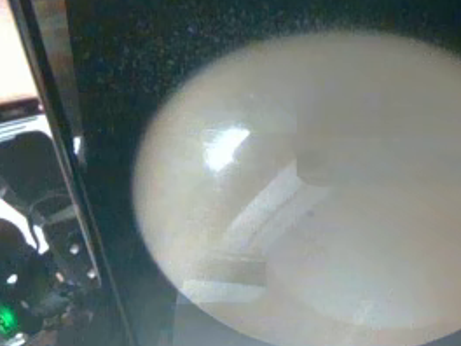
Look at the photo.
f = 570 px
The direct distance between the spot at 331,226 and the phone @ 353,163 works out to 1 cm.
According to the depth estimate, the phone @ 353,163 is 7 cm from the camera.
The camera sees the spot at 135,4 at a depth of 7 cm.
